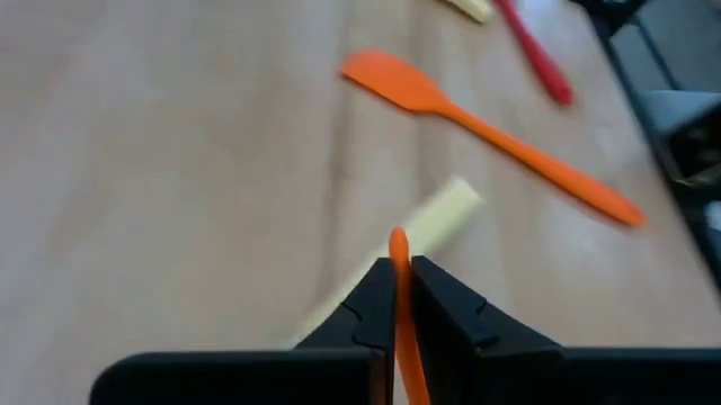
1. Which is at a greater distance from the camera, point (560, 252) or point (457, 329)?
Point (560, 252)
2. Say the depth of point (180, 222).
15.7 centimeters
3. Using depth, how far is point (457, 329) from point (560, 252)?
16.1 centimeters
4. I want to know how far point (390, 123) is from the camera.
21.6 centimeters
